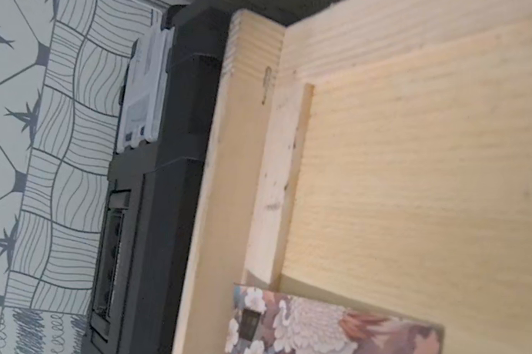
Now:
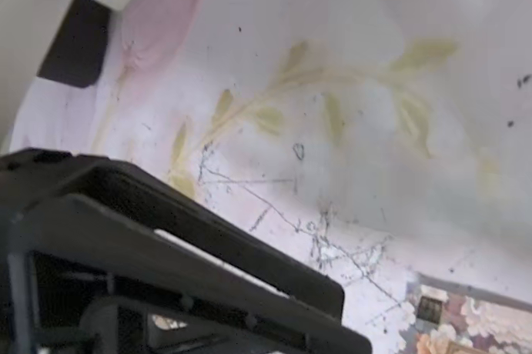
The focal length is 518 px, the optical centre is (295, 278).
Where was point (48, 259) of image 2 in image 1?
out of view
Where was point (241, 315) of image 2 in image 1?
moved
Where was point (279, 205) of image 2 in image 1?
out of view
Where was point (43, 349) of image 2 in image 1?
out of view
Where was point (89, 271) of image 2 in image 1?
out of view
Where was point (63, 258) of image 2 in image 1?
out of view
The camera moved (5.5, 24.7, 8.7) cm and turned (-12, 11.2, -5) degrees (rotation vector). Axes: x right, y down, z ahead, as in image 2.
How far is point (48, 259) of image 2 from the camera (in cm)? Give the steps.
Same point in image 1: out of view, so can't triangulate
Estimated depth ≈ 9.4 cm
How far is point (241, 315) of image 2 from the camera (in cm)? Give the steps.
Same point in image 1: it moved, so can't triangulate
Estimated depth ≈ 11.4 cm
